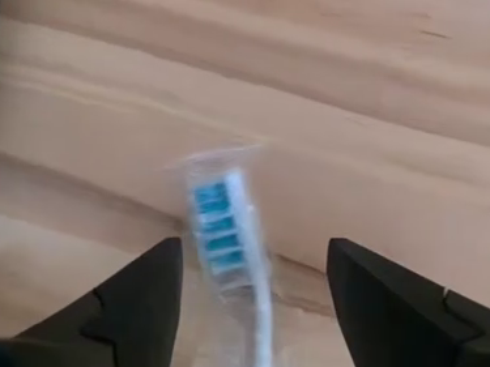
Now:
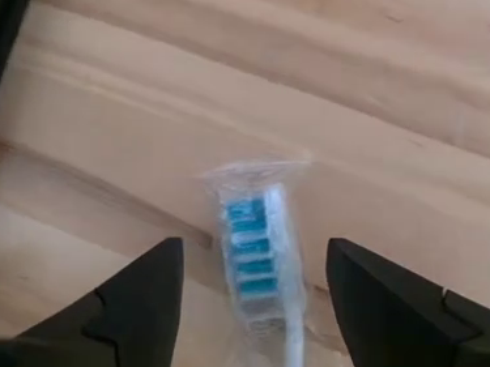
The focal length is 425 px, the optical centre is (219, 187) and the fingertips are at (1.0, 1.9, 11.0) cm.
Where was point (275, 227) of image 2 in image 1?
[237, 205]
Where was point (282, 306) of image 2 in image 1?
[249, 274]
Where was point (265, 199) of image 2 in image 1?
[227, 181]
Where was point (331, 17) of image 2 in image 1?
[273, 15]
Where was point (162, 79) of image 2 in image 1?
[126, 81]
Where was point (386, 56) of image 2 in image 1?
[323, 46]
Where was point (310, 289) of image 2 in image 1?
[273, 256]
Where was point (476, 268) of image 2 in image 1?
[412, 226]
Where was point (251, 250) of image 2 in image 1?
[218, 228]
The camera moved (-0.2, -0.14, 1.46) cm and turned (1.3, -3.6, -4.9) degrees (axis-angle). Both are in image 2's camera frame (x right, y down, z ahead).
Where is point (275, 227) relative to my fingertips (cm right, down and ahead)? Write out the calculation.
Match in image 1: (237, 205)
Lens distortion: small
Corrected for the turn = (237, 205) rotated by (-1.3, 3.6, 4.9) degrees = (262, 217)
Disparity in x = 262 - 275 = -13 px
Pixels from centre = 262 - 219 = 43 px
Depth = (focal length * move right - pixels from centre * move ahead) / disparity = (425 * (-0.2) - 43 * 1.46) / (-13) = (-85 - 62.78) / (-13) = -147.78 / (-13) = 11.4 cm
Right of the camera = (x - centre x) * depth / focal length = (275 - 219) * 11.4 / 425 = 1.5 cm
Down from the camera = (y - centre y) * depth / focal length = (227 - 187) * 11.4 / 425 = 1.1 cm
Offset = (right, down, depth) - fingertips = (1.5, 1.1, 11.4) - (1.0, 1.9, 11.0) = (0.5, -0.8, 0.4) cm
Between the fingers? maybe
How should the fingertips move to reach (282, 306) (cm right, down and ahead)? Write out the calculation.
Match in image 1: (249, 274)
Lens distortion: small
Corrected for the turn = (249, 274) rotated by (-1.3, 3.6, 4.9) degrees = (268, 288)
Disparity in y = 288 - 306 = -18 px
Pixels from centre = 288 - 187 = 101 px
Depth = (focal length * move down - pixels from centre * move ahead) / disparity = (425 * (-0.14) - 101 * 1.46) / (-18) = (-59.5 - 147.46) / (-18) = -206.96 / (-18) = 11.5 cm
Right of the camera = (x - centre x) * depth / focal length = (282 - 219) * 11.5 / 425 = 1.7 cm
Down from the camera = (y - centre y) * depth / focal length = (306 - 187) * 11.5 / 425 = 3.2 cm
Offset = (right, down, depth) - fingertips = (1.7, 3.2, 11.5) - (1.0, 1.9, 11.0) = (0.7, 1.3, 0.5) cm
Between the fingers? maybe
